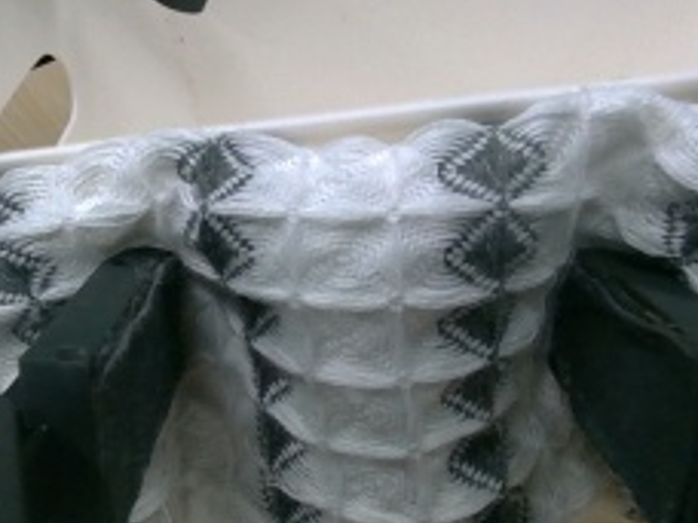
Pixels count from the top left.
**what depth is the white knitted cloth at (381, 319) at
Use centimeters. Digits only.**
7.9

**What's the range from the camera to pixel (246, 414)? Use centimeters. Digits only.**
9.1

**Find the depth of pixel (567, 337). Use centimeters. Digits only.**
8.8

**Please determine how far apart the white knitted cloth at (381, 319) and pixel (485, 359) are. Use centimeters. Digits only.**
1.5

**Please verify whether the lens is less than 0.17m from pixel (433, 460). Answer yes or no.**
yes

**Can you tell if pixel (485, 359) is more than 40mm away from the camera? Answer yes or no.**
yes

